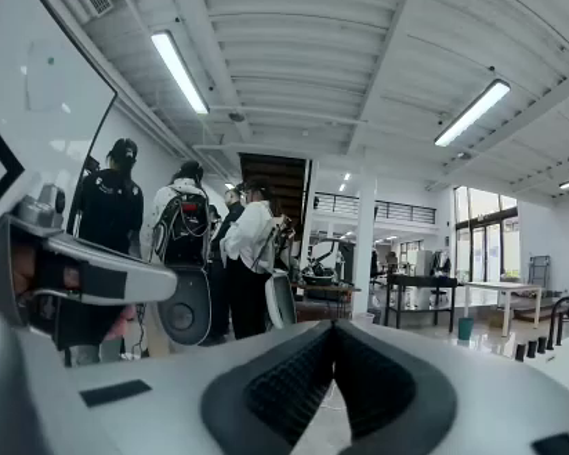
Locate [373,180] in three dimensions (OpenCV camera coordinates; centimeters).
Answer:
(146.0, -78.8, 320.6)

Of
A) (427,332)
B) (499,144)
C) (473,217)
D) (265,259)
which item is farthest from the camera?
(473,217)

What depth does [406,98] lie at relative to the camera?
196.8 centimetres

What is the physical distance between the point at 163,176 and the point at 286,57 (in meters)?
3.522

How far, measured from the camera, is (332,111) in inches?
101.35

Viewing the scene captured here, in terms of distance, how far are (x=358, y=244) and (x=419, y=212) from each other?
3.517m

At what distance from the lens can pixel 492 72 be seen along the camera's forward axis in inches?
44.38

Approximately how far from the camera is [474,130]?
2009 millimetres

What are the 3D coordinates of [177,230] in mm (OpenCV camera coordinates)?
(-599, 18, 1156)

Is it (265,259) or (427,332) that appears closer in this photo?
(265,259)

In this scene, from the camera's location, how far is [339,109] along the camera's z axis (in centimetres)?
251.1

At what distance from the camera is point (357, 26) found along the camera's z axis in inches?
51.90

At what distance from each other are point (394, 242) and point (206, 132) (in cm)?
570.8

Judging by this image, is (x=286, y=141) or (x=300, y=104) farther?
(x=286, y=141)

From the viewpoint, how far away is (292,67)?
1980 mm

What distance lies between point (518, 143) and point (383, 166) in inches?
90.13

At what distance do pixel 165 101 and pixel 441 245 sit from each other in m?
7.202

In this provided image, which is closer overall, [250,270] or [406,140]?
[250,270]

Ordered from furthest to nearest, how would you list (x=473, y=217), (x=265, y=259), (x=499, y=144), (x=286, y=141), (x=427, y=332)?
1. (x=473, y=217)
2. (x=286, y=141)
3. (x=427, y=332)
4. (x=499, y=144)
5. (x=265, y=259)

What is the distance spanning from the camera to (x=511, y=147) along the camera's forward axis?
194.0 cm

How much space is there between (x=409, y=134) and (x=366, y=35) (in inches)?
59.66

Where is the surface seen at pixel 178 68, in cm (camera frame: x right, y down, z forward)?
(-107.6, -147.1, 166.9)

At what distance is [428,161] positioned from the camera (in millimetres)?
3130
